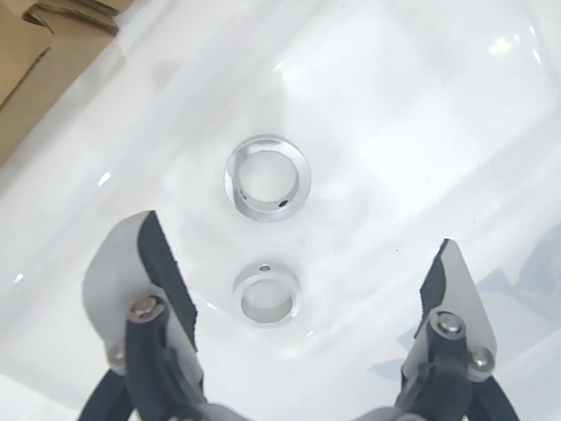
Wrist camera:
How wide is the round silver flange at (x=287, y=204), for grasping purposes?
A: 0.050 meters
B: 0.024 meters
A: 0.050 meters
